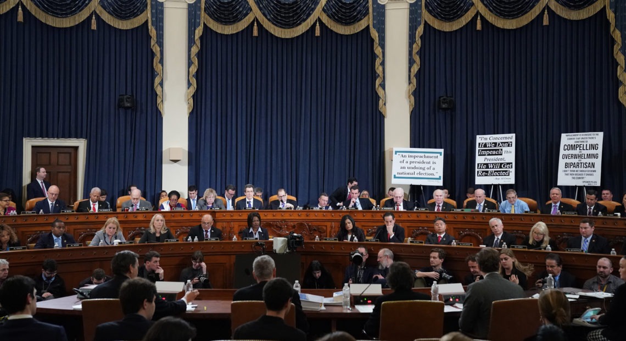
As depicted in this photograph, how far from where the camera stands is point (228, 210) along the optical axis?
10.3 meters

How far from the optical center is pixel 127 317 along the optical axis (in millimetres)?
3738

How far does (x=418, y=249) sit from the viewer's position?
8.22 metres

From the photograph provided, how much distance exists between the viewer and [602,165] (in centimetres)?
1158

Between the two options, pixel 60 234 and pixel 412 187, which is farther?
pixel 412 187

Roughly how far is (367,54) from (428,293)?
836cm

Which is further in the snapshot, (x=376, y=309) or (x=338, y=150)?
(x=338, y=150)

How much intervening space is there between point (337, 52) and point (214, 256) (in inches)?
255

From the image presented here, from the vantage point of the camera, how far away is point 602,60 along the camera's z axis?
1176cm

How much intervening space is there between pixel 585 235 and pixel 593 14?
5.61 m

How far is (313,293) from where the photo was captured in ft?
19.6

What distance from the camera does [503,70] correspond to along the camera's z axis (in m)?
12.7

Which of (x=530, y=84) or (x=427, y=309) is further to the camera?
(x=530, y=84)

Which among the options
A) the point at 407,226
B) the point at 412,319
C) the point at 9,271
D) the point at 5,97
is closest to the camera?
the point at 412,319

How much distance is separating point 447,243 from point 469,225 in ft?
3.73

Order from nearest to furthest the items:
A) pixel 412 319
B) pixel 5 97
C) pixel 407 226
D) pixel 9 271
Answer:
pixel 412 319, pixel 9 271, pixel 407 226, pixel 5 97

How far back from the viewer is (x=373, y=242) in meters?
8.41

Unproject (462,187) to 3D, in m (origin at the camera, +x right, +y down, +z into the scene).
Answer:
(3.11, 0.35, 12.80)

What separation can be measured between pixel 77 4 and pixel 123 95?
80.1 inches

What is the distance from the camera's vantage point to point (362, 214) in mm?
10195

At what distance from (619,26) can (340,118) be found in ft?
18.6

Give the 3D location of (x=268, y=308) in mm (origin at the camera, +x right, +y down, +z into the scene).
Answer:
(-281, 866, 3861)

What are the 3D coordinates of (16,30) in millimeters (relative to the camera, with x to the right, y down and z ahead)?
(-5971, -2812, 12383)
